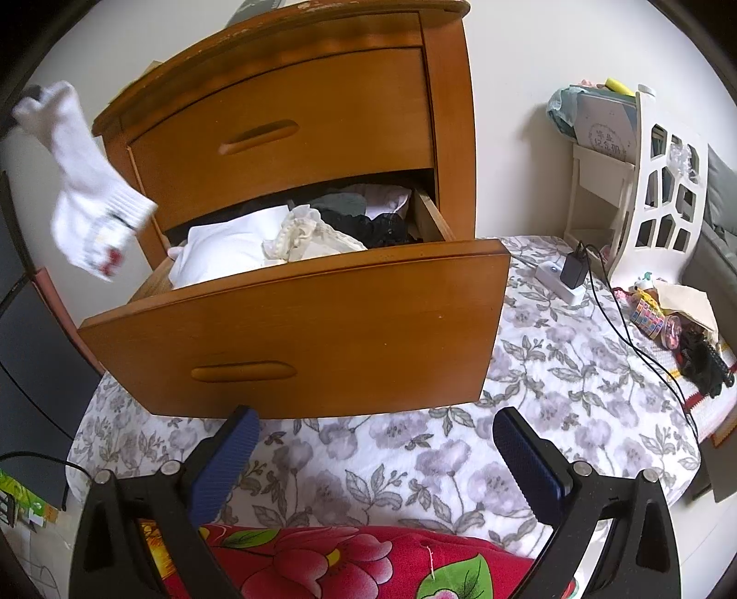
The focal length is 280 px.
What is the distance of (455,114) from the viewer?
0.23 metres

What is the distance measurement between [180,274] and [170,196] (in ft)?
0.47

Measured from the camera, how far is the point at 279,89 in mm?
210

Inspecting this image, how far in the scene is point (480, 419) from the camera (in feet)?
1.12

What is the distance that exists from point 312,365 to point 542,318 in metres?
0.44

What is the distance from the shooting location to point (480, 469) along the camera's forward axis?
0.29 meters

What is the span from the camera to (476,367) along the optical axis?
200 mm

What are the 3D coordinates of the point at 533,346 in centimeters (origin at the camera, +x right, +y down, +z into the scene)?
(26.2, 3.6, 41.2)

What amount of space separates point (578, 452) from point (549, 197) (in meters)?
0.67

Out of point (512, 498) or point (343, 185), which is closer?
point (512, 498)

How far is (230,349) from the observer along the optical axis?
0.599ft

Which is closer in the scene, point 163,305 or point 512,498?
point 163,305

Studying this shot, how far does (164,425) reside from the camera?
15.17 inches

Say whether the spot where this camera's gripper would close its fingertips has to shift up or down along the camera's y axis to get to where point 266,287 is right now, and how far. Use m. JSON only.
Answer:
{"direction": "up", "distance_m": 0.057}

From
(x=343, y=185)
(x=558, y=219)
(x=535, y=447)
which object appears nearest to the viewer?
(x=535, y=447)

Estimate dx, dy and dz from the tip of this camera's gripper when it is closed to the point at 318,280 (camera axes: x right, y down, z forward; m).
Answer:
(-0.030, -0.060, 0.018)

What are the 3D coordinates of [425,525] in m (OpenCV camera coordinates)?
(0.057, 0.223, 0.254)

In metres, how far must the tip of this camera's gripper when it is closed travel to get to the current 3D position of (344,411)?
0.12

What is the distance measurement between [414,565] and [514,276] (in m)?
0.57

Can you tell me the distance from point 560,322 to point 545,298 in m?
0.07

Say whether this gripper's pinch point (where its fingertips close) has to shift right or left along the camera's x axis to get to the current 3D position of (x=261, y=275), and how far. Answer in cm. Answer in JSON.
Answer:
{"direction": "left", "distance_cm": 6.5}

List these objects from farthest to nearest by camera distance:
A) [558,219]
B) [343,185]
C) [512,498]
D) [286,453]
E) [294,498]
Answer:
[558,219] > [343,185] > [286,453] > [294,498] > [512,498]

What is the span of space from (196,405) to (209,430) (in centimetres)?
18.2

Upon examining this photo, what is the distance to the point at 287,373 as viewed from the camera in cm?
20.0

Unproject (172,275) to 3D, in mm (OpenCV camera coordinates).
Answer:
(-247, -60, 281)

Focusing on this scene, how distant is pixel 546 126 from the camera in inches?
19.34
